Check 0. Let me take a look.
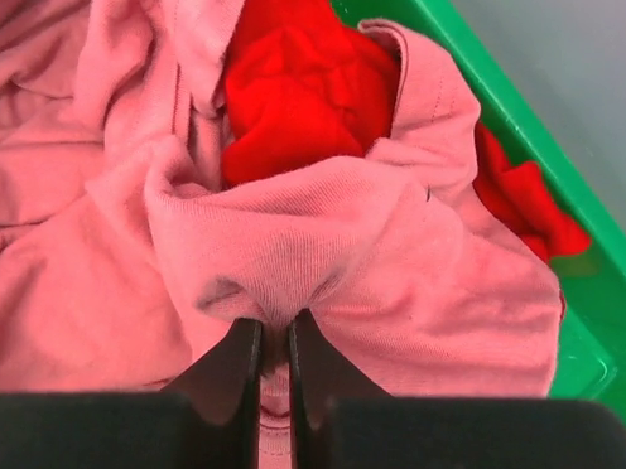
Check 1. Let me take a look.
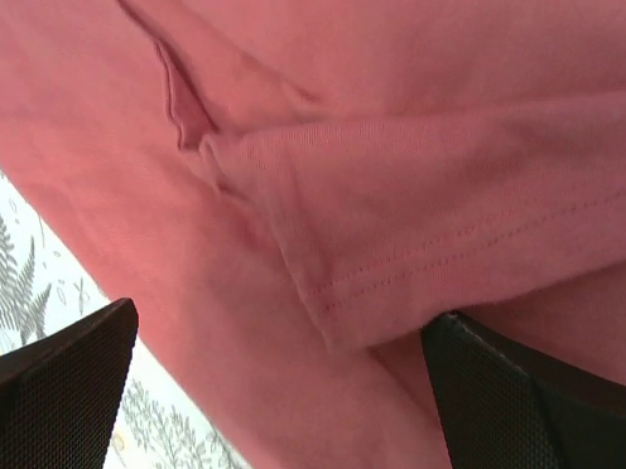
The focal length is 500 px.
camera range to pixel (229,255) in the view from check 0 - 125 millimeters
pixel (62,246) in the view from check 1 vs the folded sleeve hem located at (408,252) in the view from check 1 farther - pixel (62,246) in the view from check 1
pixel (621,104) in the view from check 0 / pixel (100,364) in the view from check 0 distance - 266 millimeters
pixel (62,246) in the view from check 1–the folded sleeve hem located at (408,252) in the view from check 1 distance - 188 millimeters
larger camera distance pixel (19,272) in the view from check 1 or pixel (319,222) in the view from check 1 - pixel (19,272) in the view from check 1
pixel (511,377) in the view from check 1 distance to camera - 92 millimeters
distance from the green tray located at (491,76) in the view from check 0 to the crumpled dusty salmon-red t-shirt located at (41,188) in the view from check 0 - 178 millimeters
